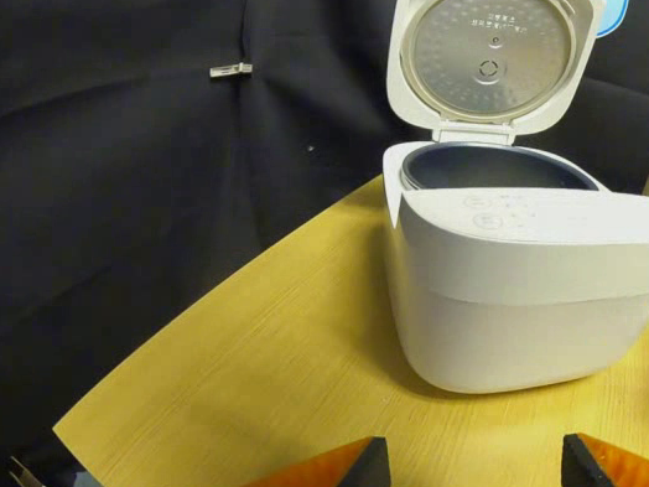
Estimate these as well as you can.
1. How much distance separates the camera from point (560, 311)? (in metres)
0.217
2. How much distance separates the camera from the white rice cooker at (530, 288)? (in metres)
0.207
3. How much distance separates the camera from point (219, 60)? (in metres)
0.777
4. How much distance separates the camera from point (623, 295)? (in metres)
0.207
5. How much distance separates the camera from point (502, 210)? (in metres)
0.213
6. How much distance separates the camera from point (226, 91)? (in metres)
0.826
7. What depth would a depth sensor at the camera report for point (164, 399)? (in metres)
0.323
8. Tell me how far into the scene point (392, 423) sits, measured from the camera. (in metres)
0.285
